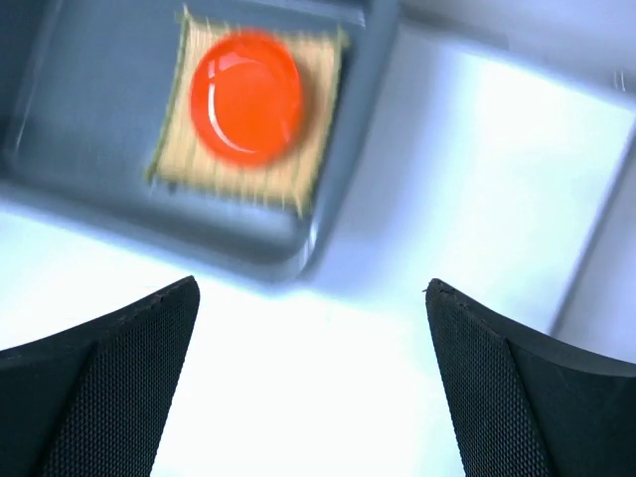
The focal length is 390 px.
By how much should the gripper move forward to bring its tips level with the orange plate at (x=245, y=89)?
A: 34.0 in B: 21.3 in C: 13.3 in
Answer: C
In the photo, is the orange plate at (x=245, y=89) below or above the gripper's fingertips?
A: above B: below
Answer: A
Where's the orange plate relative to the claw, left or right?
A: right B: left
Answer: B
